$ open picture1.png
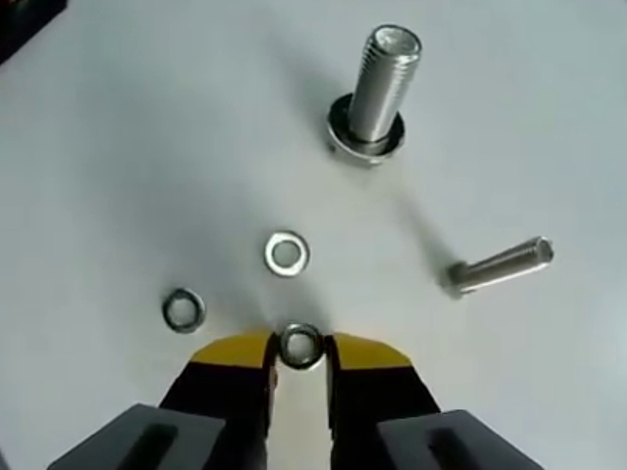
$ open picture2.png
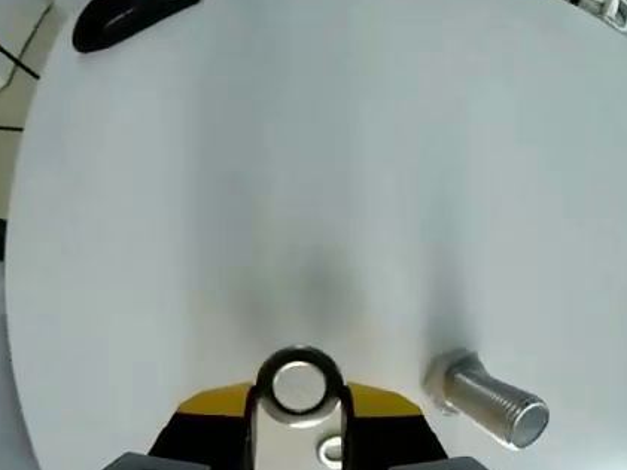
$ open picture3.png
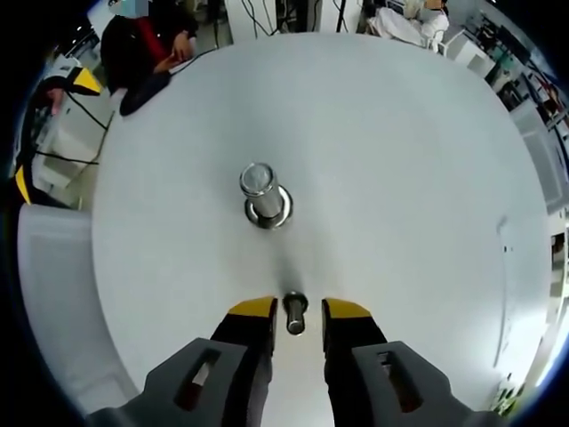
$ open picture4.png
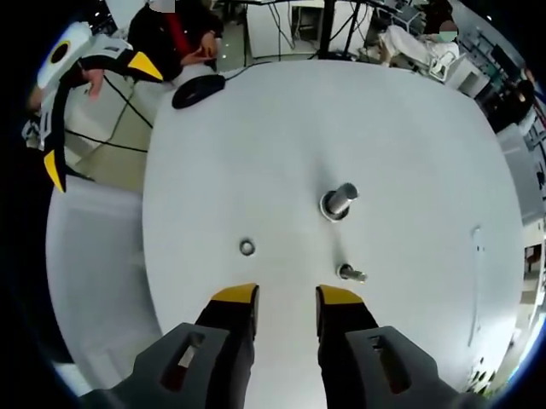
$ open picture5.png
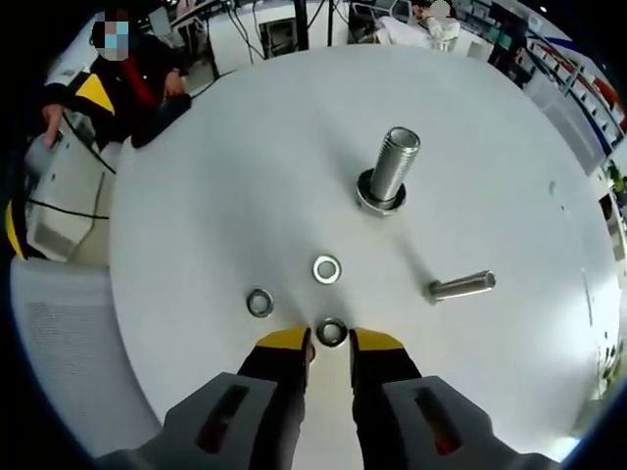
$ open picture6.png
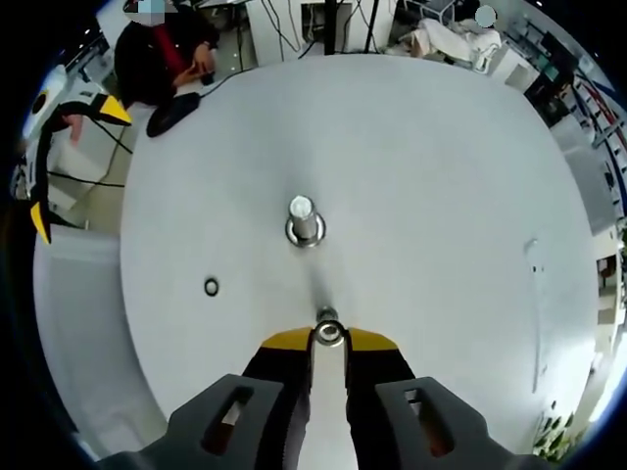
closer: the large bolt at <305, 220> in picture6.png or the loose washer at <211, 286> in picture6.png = large bolt
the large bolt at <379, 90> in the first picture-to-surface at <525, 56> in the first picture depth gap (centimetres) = 9
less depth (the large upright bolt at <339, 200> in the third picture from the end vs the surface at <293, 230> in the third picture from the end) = large upright bolt at <339, 200> in the third picture from the end
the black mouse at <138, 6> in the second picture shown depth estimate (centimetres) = 15
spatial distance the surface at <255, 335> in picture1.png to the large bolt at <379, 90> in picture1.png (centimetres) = 9
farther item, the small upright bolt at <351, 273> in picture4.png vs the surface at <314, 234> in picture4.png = surface at <314, 234> in picture4.png
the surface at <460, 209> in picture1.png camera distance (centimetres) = 15
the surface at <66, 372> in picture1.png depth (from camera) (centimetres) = 11
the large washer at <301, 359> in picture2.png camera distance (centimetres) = 12
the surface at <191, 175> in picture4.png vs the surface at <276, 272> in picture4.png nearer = surface at <276, 272> in picture4.png
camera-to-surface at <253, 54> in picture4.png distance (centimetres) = 129
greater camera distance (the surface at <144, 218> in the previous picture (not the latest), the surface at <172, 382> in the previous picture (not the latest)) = surface at <144, 218> in the previous picture (not the latest)
